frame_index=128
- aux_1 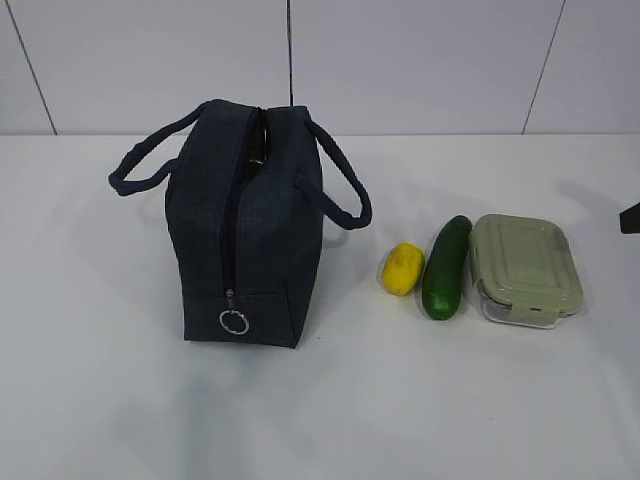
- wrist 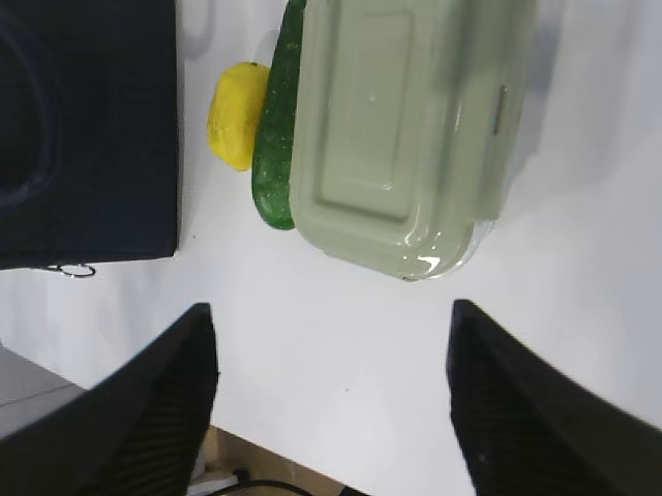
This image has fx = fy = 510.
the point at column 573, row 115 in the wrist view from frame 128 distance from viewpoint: 22.1 cm
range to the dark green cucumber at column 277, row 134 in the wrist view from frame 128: 28.7 cm
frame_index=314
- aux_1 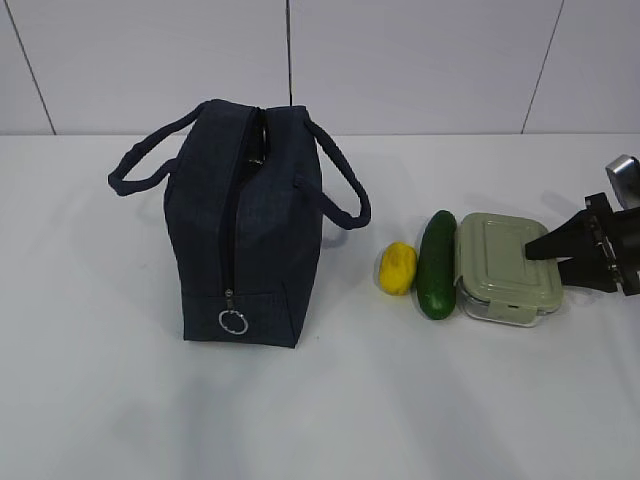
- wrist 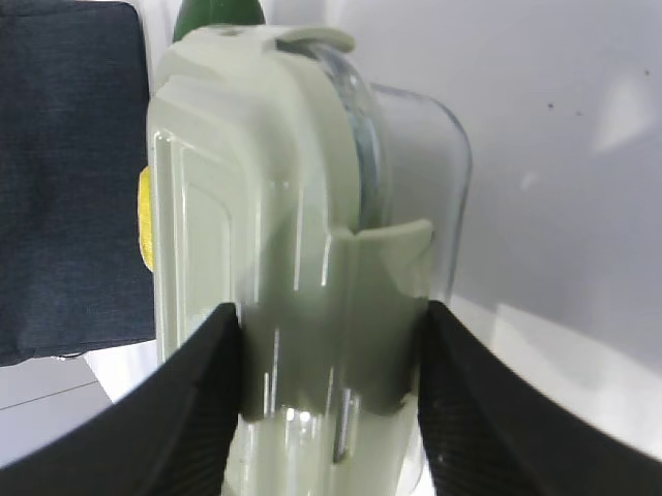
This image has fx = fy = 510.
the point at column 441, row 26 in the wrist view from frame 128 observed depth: 19.1 cm
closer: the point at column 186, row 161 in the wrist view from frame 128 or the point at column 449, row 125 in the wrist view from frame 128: The point at column 449, row 125 in the wrist view from frame 128
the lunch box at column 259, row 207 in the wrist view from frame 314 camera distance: 8.9 cm
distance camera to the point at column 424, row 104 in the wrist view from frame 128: 19.9 cm
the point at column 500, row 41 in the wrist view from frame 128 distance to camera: 18.4 cm
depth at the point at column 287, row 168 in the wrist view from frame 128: 28.8 cm
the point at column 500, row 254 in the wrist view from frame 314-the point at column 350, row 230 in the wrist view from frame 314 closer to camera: The point at column 350, row 230 in the wrist view from frame 314
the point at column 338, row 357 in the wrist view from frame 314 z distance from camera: 8.9 cm
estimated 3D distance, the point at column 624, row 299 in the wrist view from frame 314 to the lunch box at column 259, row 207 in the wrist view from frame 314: 7.9 cm
